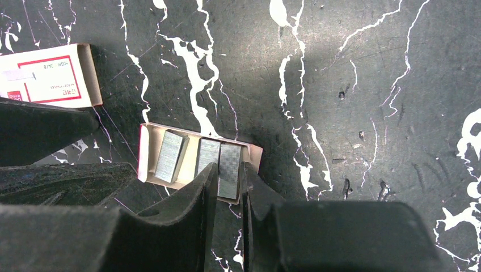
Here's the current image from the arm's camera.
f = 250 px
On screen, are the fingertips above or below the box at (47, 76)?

below

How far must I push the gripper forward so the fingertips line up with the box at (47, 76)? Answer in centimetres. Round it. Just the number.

5

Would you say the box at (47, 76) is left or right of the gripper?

left

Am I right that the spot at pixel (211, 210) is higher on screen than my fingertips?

no

